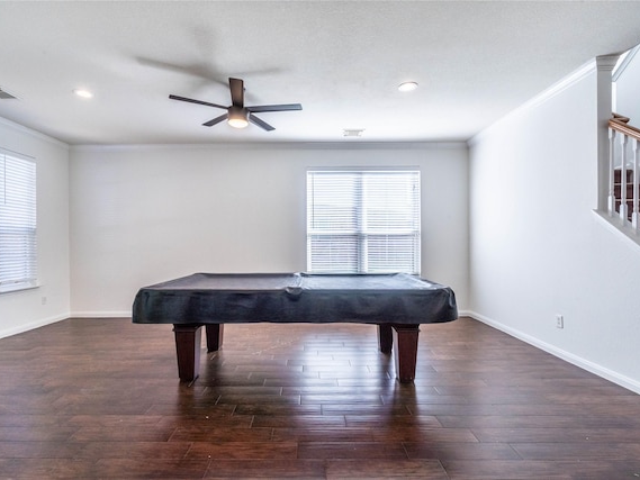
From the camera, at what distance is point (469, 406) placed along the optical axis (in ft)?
6.87

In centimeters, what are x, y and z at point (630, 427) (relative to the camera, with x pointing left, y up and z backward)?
(-177, -107, -185)

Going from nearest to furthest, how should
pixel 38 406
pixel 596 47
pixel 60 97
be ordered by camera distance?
pixel 38 406 < pixel 596 47 < pixel 60 97

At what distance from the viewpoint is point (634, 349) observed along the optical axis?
230cm

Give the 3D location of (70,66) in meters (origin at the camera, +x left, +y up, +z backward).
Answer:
(2.03, 1.40, -2.49)

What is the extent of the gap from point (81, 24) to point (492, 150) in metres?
4.31

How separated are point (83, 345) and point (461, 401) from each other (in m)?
3.62

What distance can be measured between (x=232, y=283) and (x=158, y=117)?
2.21 metres

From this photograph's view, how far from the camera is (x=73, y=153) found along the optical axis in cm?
455

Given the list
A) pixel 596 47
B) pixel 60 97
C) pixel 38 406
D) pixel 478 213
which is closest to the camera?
pixel 38 406

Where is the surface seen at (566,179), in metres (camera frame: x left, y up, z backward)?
(-2.23, 0.55, -2.92)

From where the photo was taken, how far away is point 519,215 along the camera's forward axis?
358 cm

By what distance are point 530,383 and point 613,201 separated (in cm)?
158

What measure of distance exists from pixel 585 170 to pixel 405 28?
1.96 meters

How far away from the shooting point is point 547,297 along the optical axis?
124 inches

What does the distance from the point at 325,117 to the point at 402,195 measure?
1734 mm

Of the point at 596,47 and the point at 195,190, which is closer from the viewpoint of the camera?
the point at 596,47

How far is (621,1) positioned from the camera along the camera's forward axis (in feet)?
6.36

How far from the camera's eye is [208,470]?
4.88 feet

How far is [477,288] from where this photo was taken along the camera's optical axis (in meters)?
4.51

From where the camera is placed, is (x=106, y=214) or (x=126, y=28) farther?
(x=106, y=214)

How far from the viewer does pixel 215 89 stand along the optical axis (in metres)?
2.91

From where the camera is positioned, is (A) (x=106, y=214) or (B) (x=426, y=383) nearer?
(B) (x=426, y=383)
